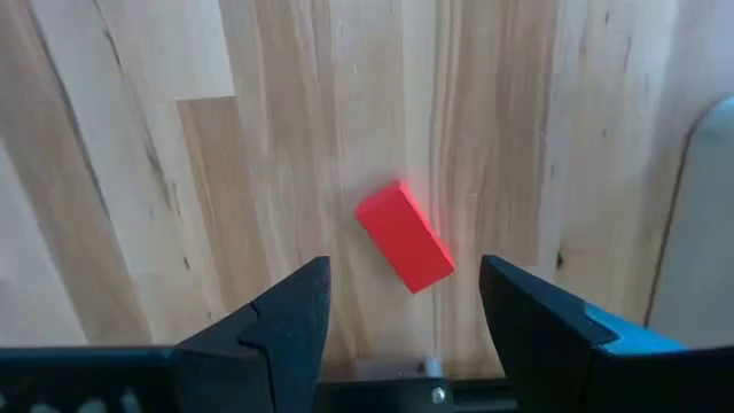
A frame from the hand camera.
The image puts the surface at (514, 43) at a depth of 18.9 centimeters.
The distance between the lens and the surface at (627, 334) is 6.2 centimeters.
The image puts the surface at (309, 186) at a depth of 21.4 centimeters.
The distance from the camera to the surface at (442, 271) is 21.8 centimeters.
